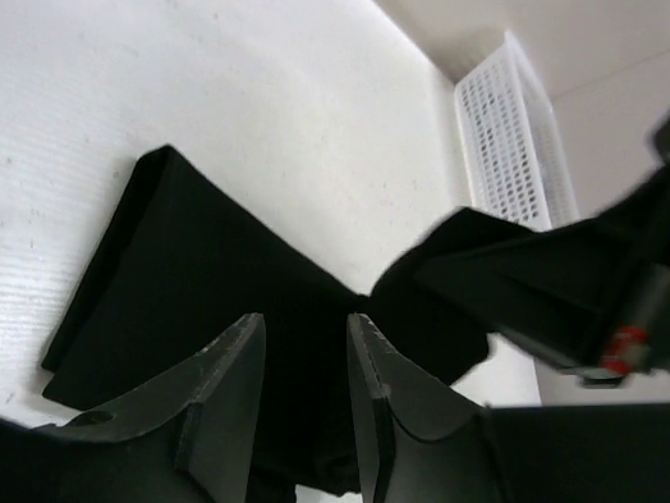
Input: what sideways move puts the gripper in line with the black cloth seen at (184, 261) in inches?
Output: 2.7 to the left
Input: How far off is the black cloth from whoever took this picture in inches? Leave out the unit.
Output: 10.9
